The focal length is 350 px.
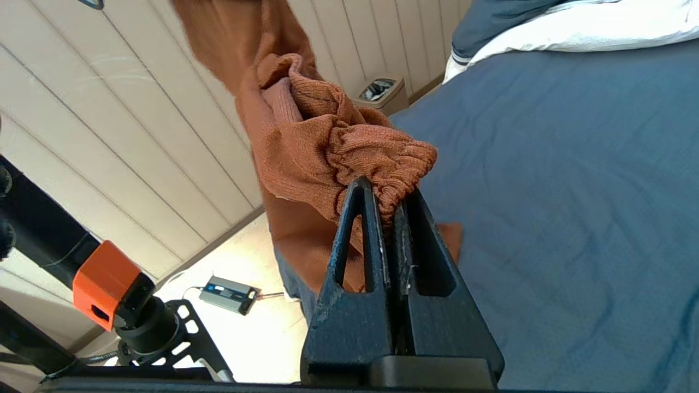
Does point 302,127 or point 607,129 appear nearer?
point 302,127

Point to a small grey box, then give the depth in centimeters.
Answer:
(227,294), 138.5 centimeters

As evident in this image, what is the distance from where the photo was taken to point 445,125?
75.8 cm

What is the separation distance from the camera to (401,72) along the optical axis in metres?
1.380

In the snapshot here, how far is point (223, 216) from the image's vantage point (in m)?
1.528

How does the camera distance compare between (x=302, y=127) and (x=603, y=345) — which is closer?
(x=302, y=127)

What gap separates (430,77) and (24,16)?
1301 mm

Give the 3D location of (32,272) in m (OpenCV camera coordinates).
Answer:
(-1.161, 0.269, 1.262)

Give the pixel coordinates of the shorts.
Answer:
[294, 228]

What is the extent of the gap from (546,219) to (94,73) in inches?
47.86

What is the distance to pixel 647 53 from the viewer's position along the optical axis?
26.67 inches

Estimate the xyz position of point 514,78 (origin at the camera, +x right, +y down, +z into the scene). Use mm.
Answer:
(364, -267, 778)

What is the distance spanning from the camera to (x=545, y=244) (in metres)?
0.539

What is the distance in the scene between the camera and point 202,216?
4.826 ft

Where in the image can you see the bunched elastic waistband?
(377, 155)

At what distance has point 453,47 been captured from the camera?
0.957m

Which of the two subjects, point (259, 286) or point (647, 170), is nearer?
point (647, 170)

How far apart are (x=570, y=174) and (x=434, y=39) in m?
1.010

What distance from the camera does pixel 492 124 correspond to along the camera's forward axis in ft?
2.363

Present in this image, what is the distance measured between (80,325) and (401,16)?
1.787 meters
